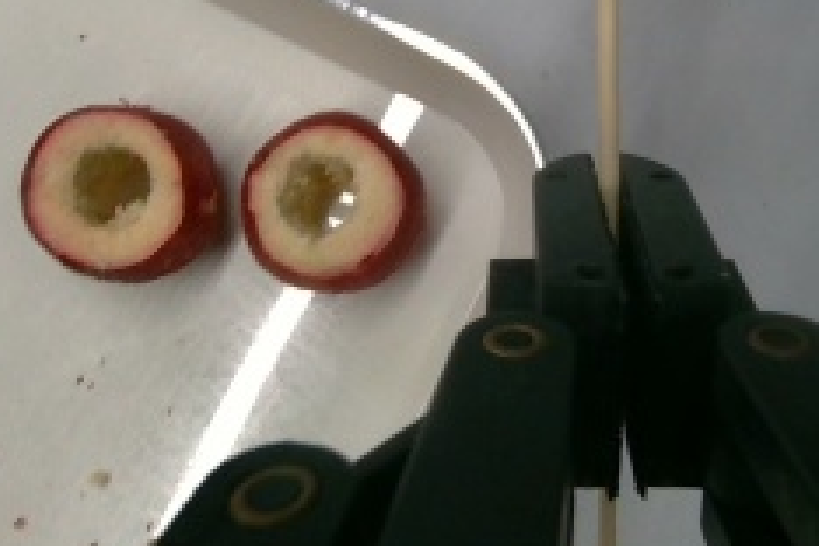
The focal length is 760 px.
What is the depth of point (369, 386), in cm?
14.0
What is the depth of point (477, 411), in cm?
6.1
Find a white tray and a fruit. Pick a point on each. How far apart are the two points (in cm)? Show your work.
White tray: at (78, 386), depth ≈ 13.7 cm
Fruit: at (330, 183), depth ≈ 12.7 cm
Gap in the image plane ≈ 6.1 cm
Depth gap = 13.7 - 12.7 = 1.0 cm
Total distance = √(gap in the image plane² + depth gap²) = √(6.1² + 1.0²) = 6.2 cm
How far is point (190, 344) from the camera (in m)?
0.139
